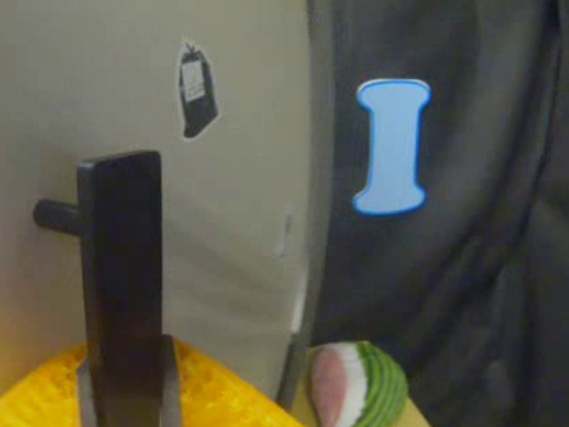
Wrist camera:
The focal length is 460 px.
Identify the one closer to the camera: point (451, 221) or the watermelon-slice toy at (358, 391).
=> watermelon-slice toy at (358, 391)
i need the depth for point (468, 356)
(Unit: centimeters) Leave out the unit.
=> 106.6
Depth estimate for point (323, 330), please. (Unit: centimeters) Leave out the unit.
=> 99.6
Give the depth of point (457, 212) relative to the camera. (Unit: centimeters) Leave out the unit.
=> 88.6
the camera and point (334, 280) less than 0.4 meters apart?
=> no
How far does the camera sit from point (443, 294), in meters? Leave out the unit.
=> 0.981
